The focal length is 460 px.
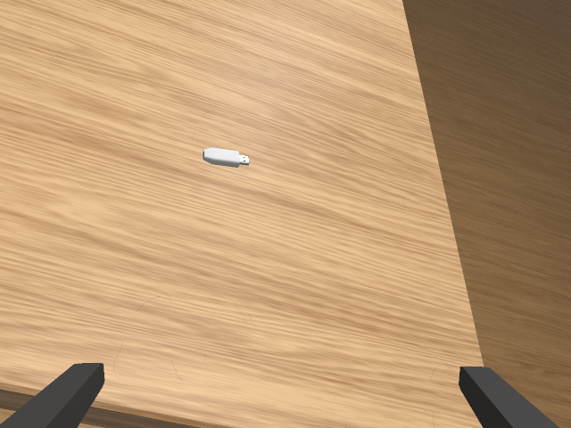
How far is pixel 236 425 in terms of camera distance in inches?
8.25

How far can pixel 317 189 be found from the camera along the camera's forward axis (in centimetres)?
33.0

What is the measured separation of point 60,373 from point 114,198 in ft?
0.336

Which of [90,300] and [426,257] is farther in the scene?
[426,257]

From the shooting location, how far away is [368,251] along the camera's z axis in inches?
12.12

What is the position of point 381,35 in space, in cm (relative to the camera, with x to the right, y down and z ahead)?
(11.1, -20.7, 53.7)

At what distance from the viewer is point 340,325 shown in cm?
26.3

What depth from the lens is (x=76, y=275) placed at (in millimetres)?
229

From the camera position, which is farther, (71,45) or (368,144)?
(368,144)

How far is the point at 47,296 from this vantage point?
0.715 ft

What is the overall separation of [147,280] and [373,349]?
129mm

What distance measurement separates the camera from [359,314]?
272mm

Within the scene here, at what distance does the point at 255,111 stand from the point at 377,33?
0.829 feet

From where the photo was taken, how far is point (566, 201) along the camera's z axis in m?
1.917

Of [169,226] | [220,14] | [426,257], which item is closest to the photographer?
[169,226]

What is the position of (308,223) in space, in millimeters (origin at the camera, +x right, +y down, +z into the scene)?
(15, 6, 305)
